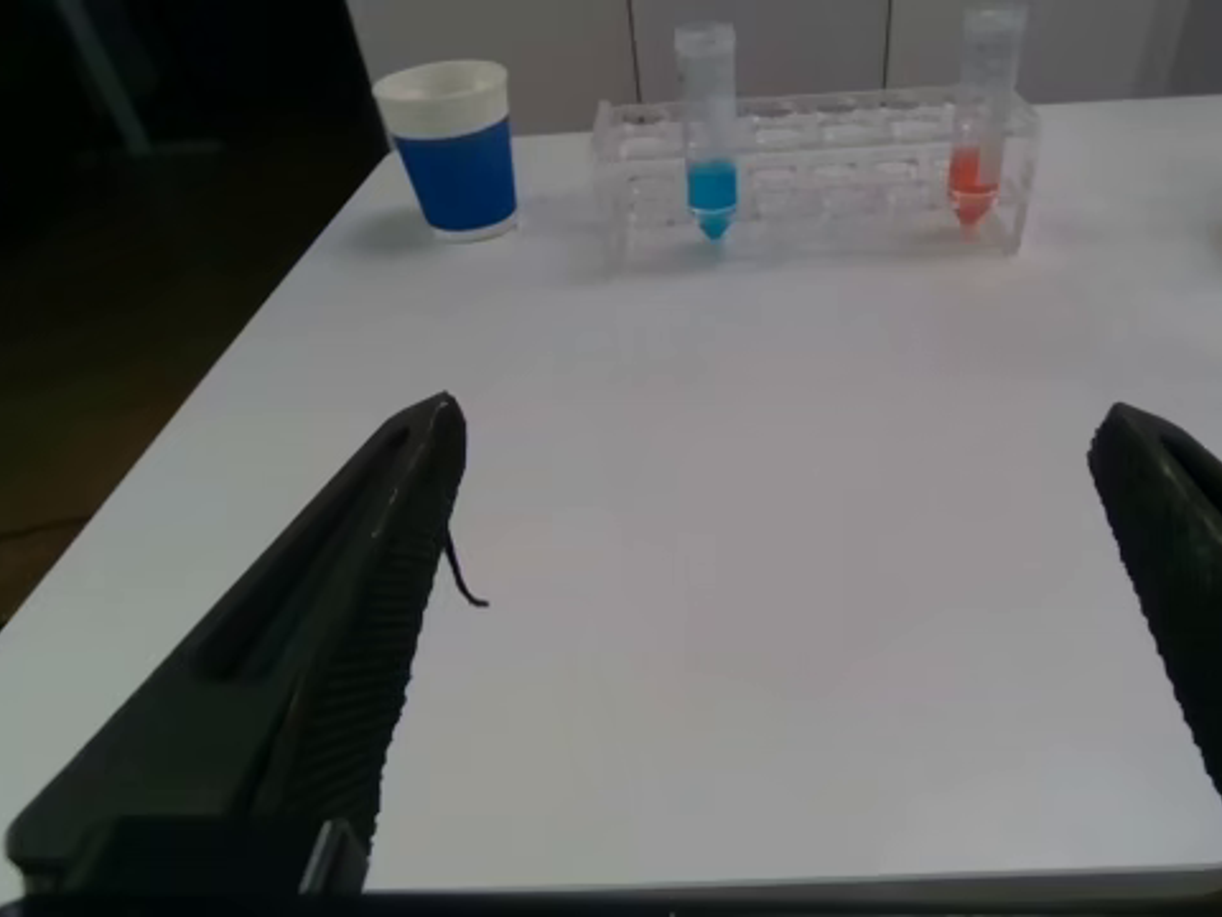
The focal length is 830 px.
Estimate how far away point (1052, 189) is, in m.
0.527
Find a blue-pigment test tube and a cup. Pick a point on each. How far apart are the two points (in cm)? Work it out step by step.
Blue-pigment test tube: at (706, 42), depth ≈ 41.4 cm
Cup: at (441, 100), depth ≈ 45.4 cm
Gap in the image plane ≈ 14.7 cm
Depth gap = 45.4 − 41.4 = 4.0 cm
Distance = √(gap in the image plane² + depth gap²) = √(14.7² + 4.0²) = 15.2 cm
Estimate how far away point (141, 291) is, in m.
2.188
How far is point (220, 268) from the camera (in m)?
2.264
